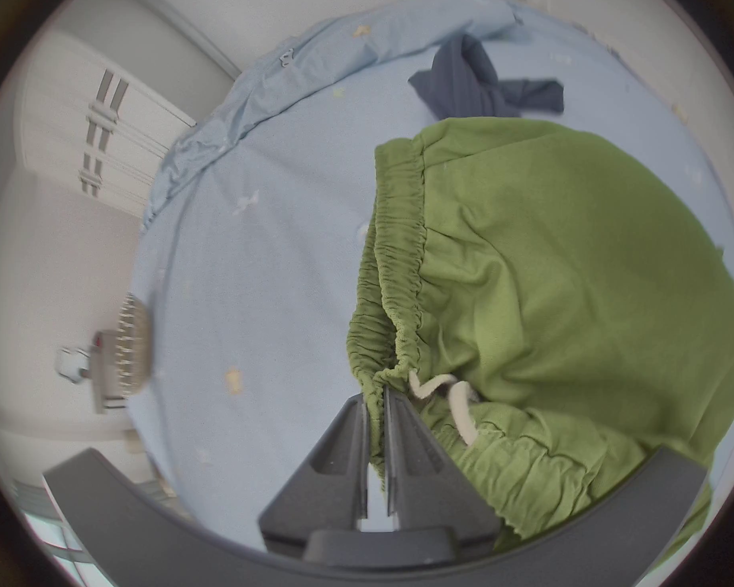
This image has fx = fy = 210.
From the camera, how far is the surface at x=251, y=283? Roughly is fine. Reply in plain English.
It's 221 millimeters away.
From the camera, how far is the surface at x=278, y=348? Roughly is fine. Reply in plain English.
It's 189 millimeters away.
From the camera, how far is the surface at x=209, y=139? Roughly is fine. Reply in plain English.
It's 362 millimeters away.
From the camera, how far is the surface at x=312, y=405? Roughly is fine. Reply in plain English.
It's 165 millimeters away.
